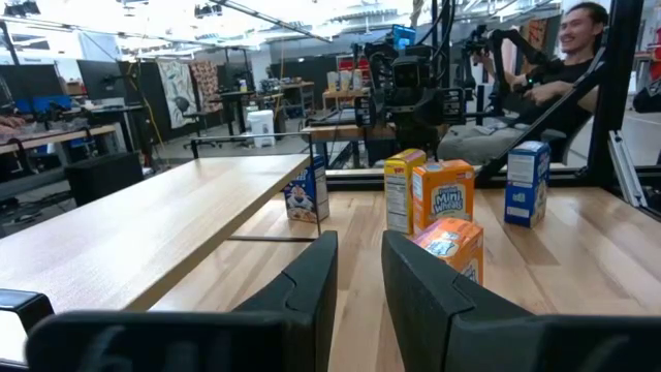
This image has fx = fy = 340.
- the orange box seen at (450, 248) depth estimate: 0.26 metres
- camera-to-pixel (85, 24) distance: 3.82 metres
- lens-to-pixel (247, 228) distance: 0.63 metres
- pixel (205, 91) depth: 3.76 metres
- pixel (205, 91) to the orange box seen at (450, 248) straight line: 3.99 metres
- pixel (264, 80) compared to pixel (217, 175), nearer: Pixel (217, 175)
- sensor-to-pixel (318, 281) distance: 0.07 metres
- pixel (292, 32) depth: 4.22 metres
